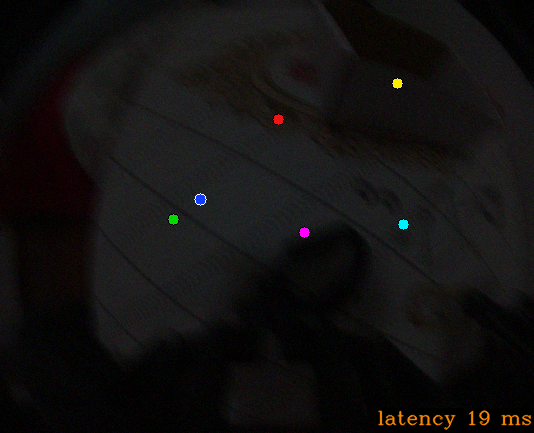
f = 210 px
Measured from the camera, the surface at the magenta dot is 13.2cm away.
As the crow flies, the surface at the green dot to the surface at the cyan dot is 17.4cm.
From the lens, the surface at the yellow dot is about 8.7cm away.
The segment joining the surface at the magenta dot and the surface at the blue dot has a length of 7.6cm.
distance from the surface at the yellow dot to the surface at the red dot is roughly 9.6cm
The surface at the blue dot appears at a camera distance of 13.9cm.
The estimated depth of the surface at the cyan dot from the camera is 13.4cm.
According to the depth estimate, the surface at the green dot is 13.7cm from the camera.
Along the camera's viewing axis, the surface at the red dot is 14.8cm out.
